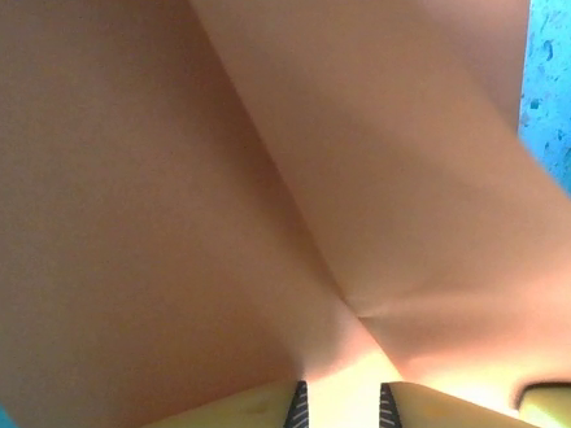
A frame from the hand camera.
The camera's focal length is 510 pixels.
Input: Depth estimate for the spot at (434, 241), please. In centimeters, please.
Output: 8.8 cm
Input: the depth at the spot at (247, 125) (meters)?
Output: 0.067 m
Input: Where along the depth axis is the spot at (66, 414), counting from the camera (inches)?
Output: 2.8 in
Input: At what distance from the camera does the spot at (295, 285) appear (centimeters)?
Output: 8.3 cm
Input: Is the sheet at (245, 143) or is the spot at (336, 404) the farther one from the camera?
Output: the spot at (336, 404)
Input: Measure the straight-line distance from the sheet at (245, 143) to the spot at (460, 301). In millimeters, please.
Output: 52 mm
